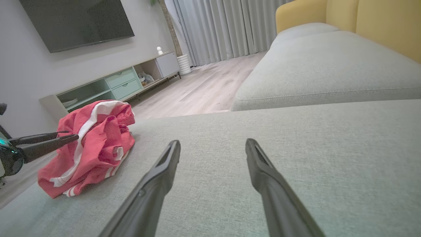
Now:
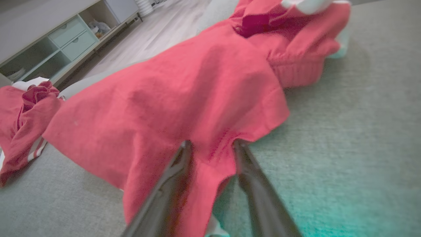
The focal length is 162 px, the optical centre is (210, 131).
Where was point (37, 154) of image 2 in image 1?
[112, 174]
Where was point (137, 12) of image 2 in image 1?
[178, 71]
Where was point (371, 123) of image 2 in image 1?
[372, 188]
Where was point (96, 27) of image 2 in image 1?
[143, 78]
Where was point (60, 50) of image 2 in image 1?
[110, 90]
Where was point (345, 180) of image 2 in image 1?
[356, 219]
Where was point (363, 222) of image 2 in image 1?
out of view
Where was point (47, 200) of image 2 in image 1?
hidden
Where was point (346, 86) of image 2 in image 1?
[356, 163]
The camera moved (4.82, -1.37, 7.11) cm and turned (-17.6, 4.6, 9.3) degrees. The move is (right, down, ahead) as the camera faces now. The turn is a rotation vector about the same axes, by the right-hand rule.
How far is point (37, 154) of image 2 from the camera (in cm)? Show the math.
Match in image 1: (112, 174)
Lens distortion: too large to triangulate
Estimated depth ≈ 20.8 cm
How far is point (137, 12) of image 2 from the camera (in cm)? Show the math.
Match in image 1: (178, 71)
Lens distortion: small
Corrected for the turn = (178, 71) rotated by (17.6, -4.6, -9.3) degrees = (141, 12)
Parallax in x = 141 - 137 = 4 px, too small to triangulate
Estimated depth ≈ 237.9 cm
